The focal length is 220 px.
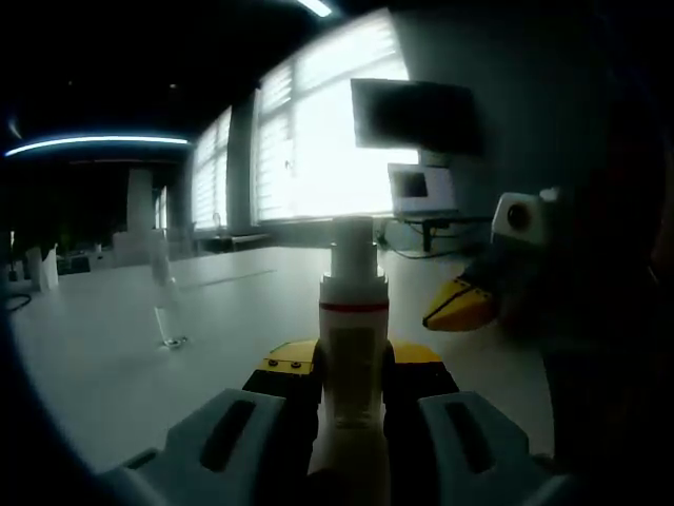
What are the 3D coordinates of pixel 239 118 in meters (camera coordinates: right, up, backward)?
(-1.347, 1.652, -2.352)

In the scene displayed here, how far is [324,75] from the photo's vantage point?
1.57m

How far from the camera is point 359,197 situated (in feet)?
4.91

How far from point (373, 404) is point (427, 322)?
0.08 m

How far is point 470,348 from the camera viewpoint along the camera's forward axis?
6.24 inches

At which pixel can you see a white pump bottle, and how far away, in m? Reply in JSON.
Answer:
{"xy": [353, 337], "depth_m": 0.084}

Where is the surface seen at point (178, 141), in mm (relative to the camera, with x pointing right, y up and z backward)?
(-2926, 1845, -2863)

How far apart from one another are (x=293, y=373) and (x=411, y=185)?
96.6 centimetres

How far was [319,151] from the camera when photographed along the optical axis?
1.67m

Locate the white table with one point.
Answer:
(105, 358)

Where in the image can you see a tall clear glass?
[165,306]

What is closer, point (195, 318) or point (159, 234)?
point (159, 234)

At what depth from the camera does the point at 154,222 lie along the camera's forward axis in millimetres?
3541

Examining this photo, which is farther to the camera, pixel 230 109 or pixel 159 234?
pixel 230 109

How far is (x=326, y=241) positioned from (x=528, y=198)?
155.6 cm

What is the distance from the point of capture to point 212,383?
12.7 cm

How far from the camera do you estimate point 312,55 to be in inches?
64.64

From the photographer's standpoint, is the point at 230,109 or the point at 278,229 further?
the point at 230,109

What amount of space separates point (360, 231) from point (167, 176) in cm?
558.6

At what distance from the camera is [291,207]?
189.4 centimetres
